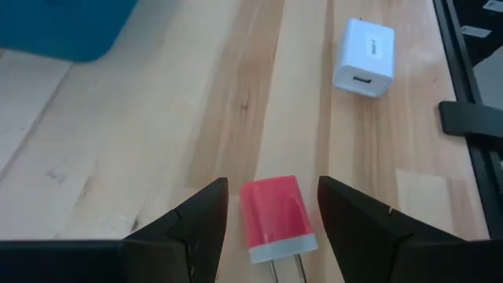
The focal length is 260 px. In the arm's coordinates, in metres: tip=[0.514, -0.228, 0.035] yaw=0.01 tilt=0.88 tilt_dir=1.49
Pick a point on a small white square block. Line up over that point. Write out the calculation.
Small white square block: pixel (364, 69)
Spot straight below the gripper: (271, 199)
Offset right in the image ≈ 0.069 m
Offset up in the image ≈ 0.095 m
Image right, in the arm's axes = (cos(yaw), sin(yaw)) = (cos(0.01), sin(0.01)) = (1.000, 0.010)
Image up, in the arm's axes = (-sin(yaw), cos(yaw)) = (-0.010, 1.000)
Move = offset right * image right + offset up * image up = 0.069 * (1.000, 0.010) + 0.095 * (-0.010, 1.000) = (0.068, 0.096) m
Target = tip + move = (0.514, -0.228) + (0.068, 0.096) = (0.582, -0.132) m
Distance to move = sqrt(0.068^2 + 0.096^2) = 0.118 m
Lined up already (within 0.02 m)? 0.118 >= 0.02, so no
